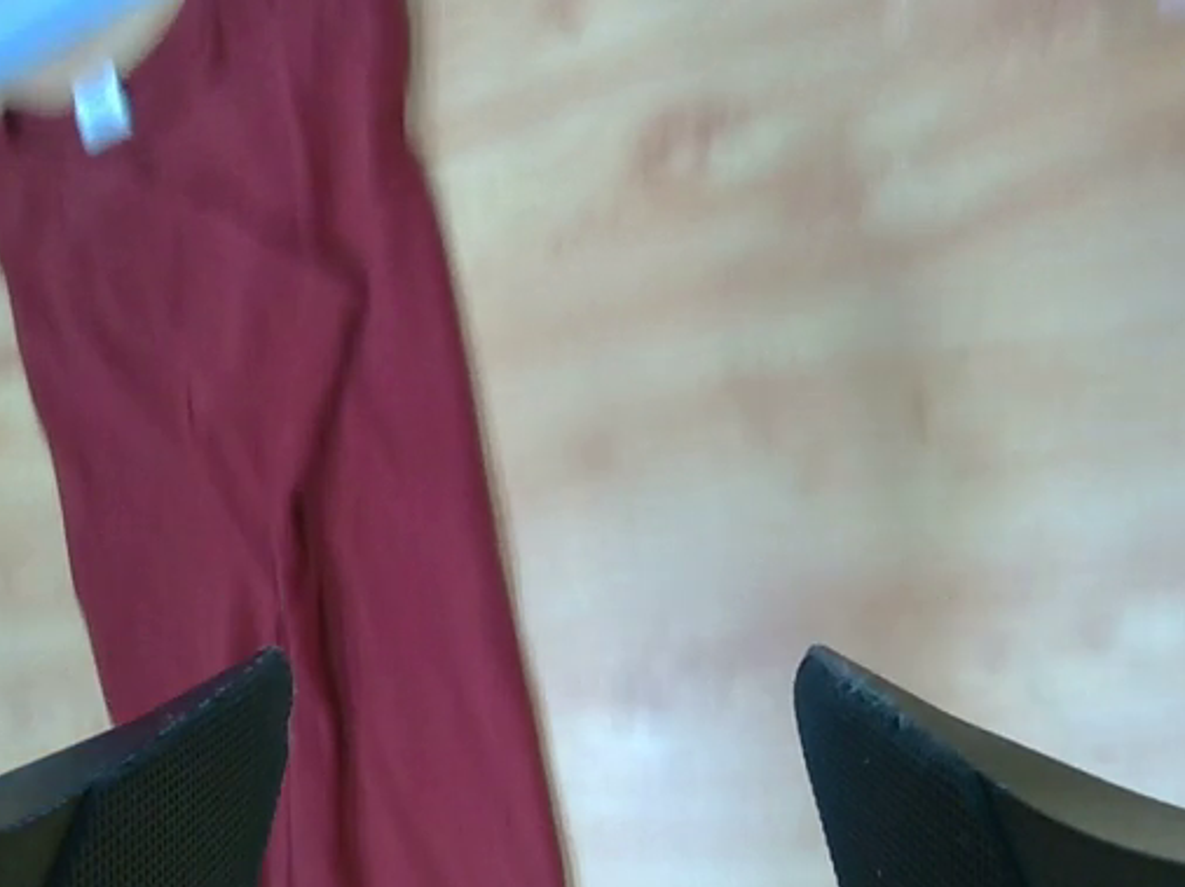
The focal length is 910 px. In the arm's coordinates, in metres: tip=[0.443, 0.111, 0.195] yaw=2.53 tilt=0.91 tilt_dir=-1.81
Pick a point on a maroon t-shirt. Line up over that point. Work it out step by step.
Maroon t-shirt: at (237, 321)
Spot straight below the gripper: (769, 602)
Error right in the image ≈ -0.228 m
Error up in the image ≈ 0.115 m
Image right, in the arm's axes = (cos(yaw), sin(yaw)) = (cos(2.53), sin(2.53)) = (-0.819, 0.574)
Image up, in the arm's axes = (-sin(yaw), cos(yaw)) = (-0.574, -0.819)
Move = error right × image right + error up × image up = -0.228 × (-0.819, 0.574) + 0.115 × (-0.574, -0.819) = (0.121, -0.225) m
Goal = tip + move = (0.443, 0.111) + (0.121, -0.225) = (0.564, -0.114) m
Length of the move = √(0.121² + (-0.225)²) = 0.255 m
Lined up already (within 0.02 m)? 0.255 ≥ 0.02, so no
